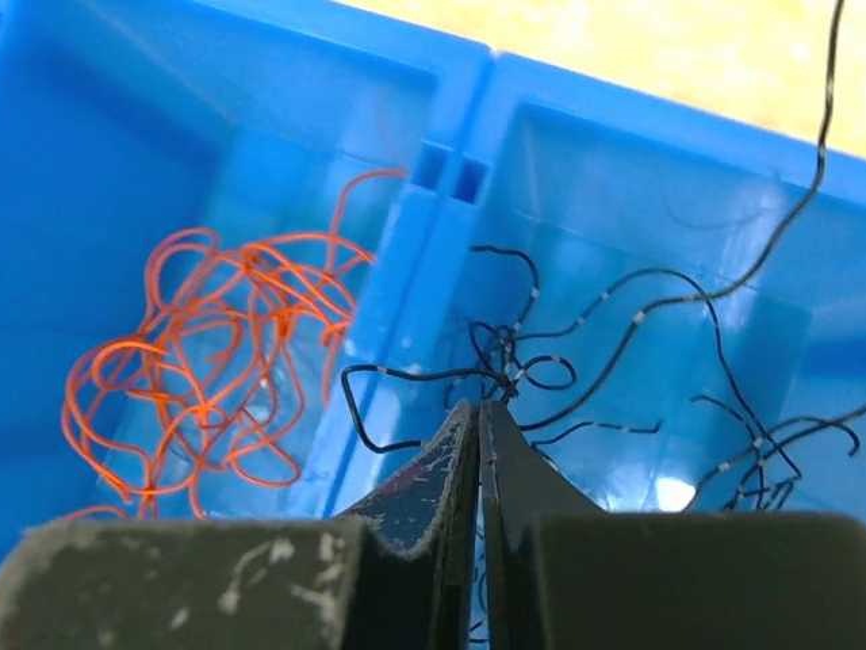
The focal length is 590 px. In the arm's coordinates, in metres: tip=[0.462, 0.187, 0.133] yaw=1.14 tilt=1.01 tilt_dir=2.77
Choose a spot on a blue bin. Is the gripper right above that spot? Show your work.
Blue bin: at (135, 118)
Going straight down, the gripper lands at: (508, 409)
Gap right in the image ~ -0.138 m
Gap up in the image ~ 0.109 m
Image right, in the arm's axes = (cos(yaw), sin(yaw)) = (cos(1.14), sin(1.14)) = (0.418, 0.909)
Image up, in the arm's axes = (-sin(yaw), cos(yaw)) = (-0.909, 0.418)
Move = gap right * image right + gap up * image up = -0.138 * (0.418, 0.909) + 0.109 * (-0.909, 0.418) = (-0.157, -0.080) m
Goal = tip + move = (0.462, 0.187) + (-0.157, -0.080) = (0.305, 0.107) m
Length of the move = sqrt((-0.157)**2 + (-0.080)**2) = 0.176 m
Lined up (within 0.02 m)? 0.176 >= 0.02, so no
